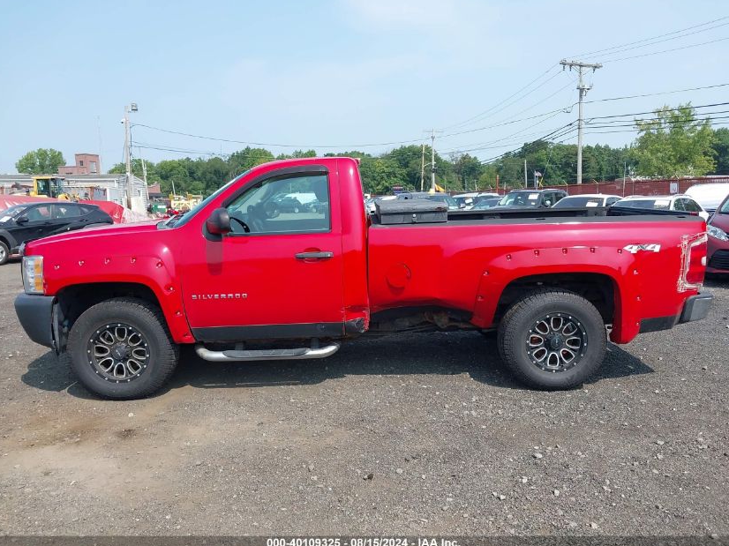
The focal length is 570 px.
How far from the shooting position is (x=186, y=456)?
12.8 feet

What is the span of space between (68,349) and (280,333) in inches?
69.9

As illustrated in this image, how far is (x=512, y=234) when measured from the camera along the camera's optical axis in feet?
15.2

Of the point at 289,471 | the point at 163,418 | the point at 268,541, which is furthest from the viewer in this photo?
the point at 163,418

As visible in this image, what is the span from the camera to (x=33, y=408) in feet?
15.6

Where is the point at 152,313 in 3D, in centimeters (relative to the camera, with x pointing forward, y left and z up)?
(477, 176, -34)

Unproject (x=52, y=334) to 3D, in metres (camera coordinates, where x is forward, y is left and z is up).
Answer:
(4.75, 2.57, -0.51)

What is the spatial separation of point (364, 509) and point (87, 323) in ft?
9.52

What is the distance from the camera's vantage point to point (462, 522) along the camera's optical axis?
3.06m

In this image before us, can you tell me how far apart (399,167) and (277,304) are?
7564cm

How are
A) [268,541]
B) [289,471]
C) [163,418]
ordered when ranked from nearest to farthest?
[268,541] → [289,471] → [163,418]

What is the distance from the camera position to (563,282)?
4979 mm

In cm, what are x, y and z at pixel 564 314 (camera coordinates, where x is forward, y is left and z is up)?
(474, -166, -34)

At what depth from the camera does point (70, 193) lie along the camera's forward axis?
45.4 m

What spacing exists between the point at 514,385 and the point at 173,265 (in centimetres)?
303

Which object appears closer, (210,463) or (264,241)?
(210,463)

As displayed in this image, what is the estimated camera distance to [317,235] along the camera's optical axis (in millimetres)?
4631

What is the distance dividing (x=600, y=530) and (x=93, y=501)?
112 inches

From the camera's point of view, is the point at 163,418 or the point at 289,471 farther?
the point at 163,418

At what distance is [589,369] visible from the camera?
476cm

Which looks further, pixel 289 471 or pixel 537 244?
pixel 537 244

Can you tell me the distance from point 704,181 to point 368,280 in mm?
26538

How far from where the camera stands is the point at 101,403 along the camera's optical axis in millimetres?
4846
